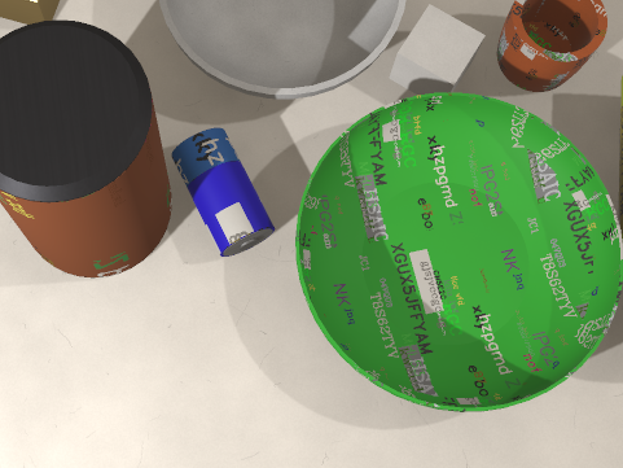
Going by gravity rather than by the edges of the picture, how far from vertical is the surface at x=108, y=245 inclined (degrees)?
roughly 0°
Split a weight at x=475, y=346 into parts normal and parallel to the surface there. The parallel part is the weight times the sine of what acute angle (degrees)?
roughly 20°
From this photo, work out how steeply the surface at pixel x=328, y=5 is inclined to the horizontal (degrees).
roughly 0°
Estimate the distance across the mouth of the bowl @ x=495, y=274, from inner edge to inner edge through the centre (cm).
roughly 13.0cm
